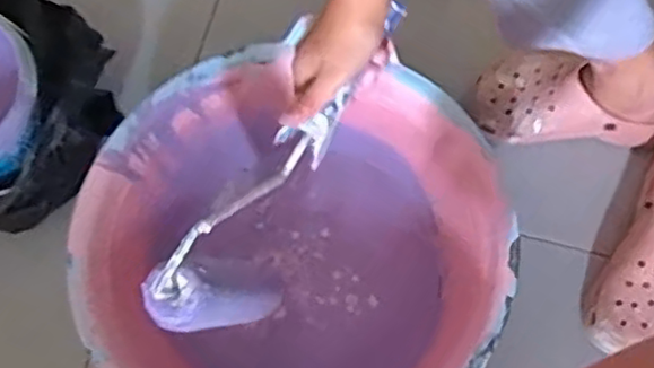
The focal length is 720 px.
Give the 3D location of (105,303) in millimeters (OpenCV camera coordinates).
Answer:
(-206, 112, 692)

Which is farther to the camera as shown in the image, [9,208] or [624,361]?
[9,208]

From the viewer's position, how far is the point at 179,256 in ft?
1.678

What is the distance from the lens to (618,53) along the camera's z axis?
0.710 meters

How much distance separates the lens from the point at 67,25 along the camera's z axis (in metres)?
0.772

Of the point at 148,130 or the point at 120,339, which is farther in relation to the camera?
the point at 148,130

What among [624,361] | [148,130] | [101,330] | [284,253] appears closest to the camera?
[624,361]

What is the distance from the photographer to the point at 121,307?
0.713m

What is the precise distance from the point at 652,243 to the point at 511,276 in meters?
0.193

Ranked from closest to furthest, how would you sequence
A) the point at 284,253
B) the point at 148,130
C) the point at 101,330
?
1. the point at 101,330
2. the point at 148,130
3. the point at 284,253

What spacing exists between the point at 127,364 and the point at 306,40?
332 mm

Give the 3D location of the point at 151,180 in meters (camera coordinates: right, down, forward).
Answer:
(-0.184, -0.004, 0.784)

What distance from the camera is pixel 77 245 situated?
2.271 ft

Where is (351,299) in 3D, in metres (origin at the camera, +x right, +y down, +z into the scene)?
(0.030, 0.134, 0.829)

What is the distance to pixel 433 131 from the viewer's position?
76.8 centimetres

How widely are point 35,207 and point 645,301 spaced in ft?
2.210

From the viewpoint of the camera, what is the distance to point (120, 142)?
2.405ft

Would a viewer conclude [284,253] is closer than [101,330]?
No

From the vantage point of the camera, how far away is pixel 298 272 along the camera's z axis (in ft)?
2.765

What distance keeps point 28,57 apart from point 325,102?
1.082ft

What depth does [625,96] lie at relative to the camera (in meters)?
0.773

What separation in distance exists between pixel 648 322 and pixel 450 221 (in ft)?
0.797

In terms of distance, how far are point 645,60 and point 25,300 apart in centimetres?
74.2
